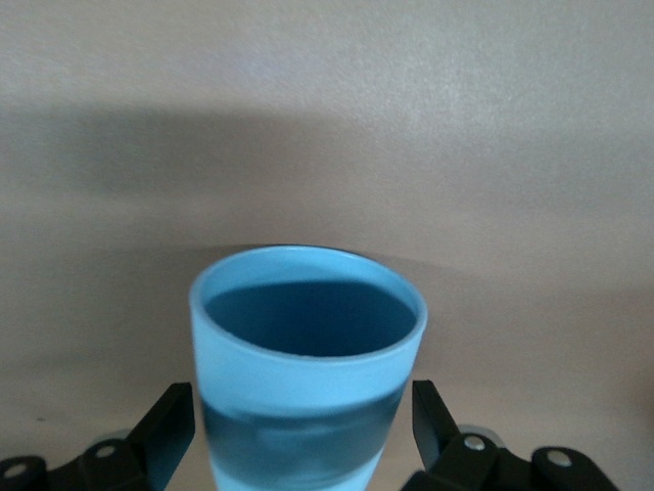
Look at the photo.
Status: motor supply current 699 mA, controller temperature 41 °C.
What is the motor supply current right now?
The motor supply current is 699 mA.
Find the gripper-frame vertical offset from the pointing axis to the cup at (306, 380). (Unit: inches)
Up: 1.1 inches.
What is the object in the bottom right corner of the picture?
It is a black gripper finger with round metal screws in it.
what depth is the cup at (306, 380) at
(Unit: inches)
4.4 inches.
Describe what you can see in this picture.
A light-blue tapered cup stands between two black gripper fingers against a plain greyish-beige surface with soft shadows across it.
